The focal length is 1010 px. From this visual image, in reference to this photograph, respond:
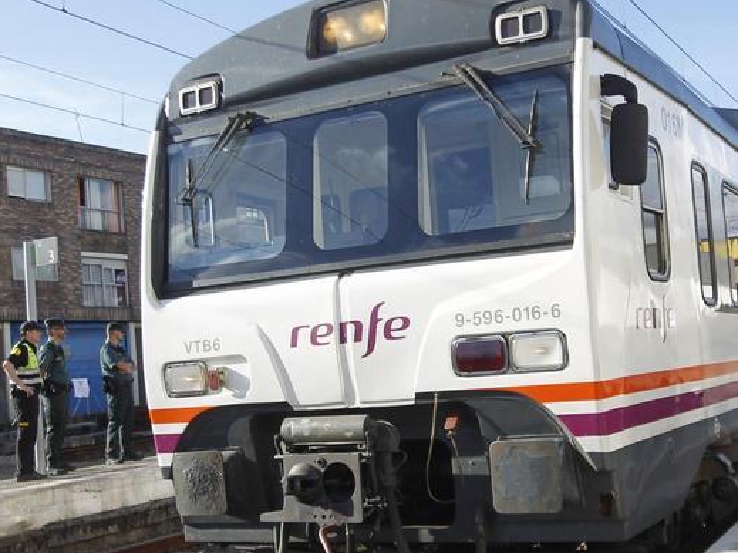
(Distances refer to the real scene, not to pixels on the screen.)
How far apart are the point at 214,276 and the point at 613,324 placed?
2112mm

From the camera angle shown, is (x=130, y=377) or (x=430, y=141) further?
(x=130, y=377)

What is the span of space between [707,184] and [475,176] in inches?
83.4

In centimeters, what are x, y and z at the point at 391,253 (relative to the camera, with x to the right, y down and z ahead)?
(12, -11, 484)

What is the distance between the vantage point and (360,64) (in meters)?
5.19

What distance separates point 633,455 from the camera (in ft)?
14.6

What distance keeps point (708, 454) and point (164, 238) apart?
3.42 metres

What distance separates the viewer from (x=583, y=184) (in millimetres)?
4354

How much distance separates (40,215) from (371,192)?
31.2m

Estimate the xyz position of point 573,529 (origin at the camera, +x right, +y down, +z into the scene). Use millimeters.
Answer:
(908, 1123, 4390)

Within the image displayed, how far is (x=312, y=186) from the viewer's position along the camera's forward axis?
5242mm

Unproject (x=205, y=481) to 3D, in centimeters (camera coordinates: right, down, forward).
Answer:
(-78, 99, 504)

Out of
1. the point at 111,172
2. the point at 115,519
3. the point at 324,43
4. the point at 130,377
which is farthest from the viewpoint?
the point at 111,172

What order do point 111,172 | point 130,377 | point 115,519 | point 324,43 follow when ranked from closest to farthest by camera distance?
point 324,43
point 115,519
point 130,377
point 111,172

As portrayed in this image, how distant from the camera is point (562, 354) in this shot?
14.0ft

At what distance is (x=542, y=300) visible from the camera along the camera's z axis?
14.2 feet

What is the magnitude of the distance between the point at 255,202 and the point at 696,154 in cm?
266

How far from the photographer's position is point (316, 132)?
5.28 metres

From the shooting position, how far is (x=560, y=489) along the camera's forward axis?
165 inches

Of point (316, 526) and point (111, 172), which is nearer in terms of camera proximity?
point (316, 526)

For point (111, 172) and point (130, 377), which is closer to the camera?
point (130, 377)

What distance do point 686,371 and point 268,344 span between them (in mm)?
2192

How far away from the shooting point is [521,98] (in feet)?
15.4
